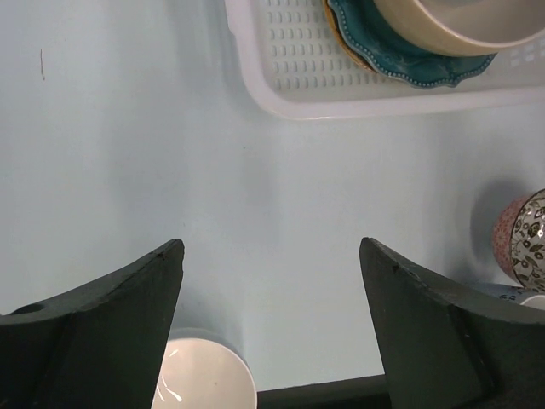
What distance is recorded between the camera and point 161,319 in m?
0.119

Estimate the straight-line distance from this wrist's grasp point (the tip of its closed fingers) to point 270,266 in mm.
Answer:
184

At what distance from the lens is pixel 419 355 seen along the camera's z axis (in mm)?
90

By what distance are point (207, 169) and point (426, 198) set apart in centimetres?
23.7

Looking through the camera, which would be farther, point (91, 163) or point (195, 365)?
point (195, 365)

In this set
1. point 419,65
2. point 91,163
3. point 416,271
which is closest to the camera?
point 416,271

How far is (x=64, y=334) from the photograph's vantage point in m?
0.065

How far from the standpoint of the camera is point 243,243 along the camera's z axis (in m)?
0.321

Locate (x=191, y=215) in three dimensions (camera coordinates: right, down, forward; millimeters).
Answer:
(-78, 7, 308)

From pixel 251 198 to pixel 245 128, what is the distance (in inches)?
2.61

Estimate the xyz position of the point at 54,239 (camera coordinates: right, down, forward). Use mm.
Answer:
(-190, 27, 282)

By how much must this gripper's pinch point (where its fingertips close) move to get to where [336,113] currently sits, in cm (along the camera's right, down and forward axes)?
(4.3, -8.1, 7.6)

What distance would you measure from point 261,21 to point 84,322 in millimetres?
307

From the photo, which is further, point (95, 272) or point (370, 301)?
point (95, 272)

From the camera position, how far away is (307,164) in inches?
13.03

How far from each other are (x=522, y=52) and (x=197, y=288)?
0.415 m

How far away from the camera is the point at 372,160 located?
347mm

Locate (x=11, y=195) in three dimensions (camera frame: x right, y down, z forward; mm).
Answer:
(-219, -10, 273)

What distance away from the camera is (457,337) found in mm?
71

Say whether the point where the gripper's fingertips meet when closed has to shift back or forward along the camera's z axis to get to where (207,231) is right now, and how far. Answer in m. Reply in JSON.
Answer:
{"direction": "forward", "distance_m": 0.163}

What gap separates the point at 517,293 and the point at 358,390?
18.9 cm

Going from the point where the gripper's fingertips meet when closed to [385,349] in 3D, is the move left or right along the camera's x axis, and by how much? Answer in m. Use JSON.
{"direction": "right", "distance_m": 0.041}

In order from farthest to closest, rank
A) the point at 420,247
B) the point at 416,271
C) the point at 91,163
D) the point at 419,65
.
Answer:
the point at 420,247
the point at 419,65
the point at 91,163
the point at 416,271

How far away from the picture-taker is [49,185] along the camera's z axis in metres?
0.279

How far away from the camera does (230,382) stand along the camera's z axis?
0.989 feet

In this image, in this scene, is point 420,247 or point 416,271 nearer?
point 416,271

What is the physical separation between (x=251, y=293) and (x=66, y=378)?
0.264 meters
